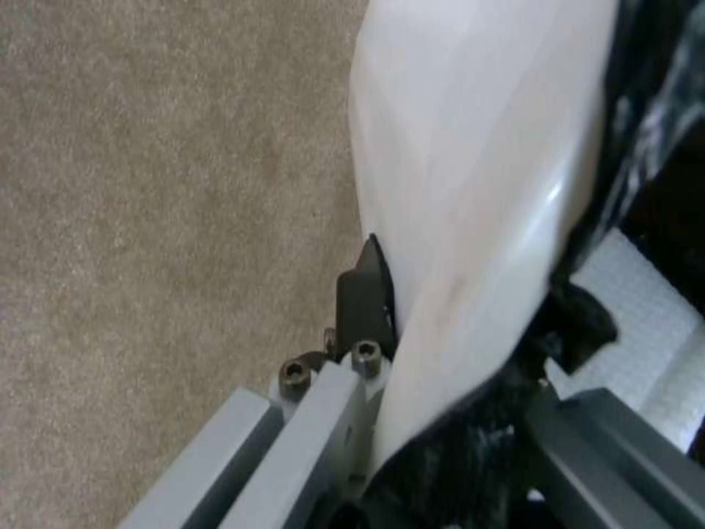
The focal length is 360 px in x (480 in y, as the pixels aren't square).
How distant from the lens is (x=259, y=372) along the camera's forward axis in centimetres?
40.0

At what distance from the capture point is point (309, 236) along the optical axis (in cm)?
43.0

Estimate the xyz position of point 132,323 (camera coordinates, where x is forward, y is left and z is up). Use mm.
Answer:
(333, 204, -42)

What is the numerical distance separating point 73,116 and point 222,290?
0.17 m

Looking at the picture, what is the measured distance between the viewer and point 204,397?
36.8 centimetres

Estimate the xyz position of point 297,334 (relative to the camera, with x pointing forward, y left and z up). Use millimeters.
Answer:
(425, 64, -63)

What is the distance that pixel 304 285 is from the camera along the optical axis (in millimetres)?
428

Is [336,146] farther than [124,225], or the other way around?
[336,146]

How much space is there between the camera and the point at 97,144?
1.031 feet

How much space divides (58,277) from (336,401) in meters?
0.33

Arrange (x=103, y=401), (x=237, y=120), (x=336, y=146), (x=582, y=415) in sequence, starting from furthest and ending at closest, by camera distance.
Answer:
1. (x=336, y=146)
2. (x=237, y=120)
3. (x=103, y=401)
4. (x=582, y=415)

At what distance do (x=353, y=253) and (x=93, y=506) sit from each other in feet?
1.07

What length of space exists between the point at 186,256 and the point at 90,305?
8.5 centimetres

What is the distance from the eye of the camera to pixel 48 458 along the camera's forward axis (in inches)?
11.89

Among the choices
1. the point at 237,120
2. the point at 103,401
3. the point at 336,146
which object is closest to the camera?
the point at 103,401

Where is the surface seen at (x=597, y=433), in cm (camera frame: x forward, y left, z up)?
(7.8, -5.3, -2.8)

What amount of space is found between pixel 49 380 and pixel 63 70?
19.6cm

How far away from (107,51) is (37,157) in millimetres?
89

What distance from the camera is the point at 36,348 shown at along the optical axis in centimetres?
29.6

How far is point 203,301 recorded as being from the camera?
0.37m

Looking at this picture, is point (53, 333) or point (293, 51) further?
point (293, 51)

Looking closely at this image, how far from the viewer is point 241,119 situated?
15.03 inches

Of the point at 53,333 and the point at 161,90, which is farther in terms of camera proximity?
the point at 161,90
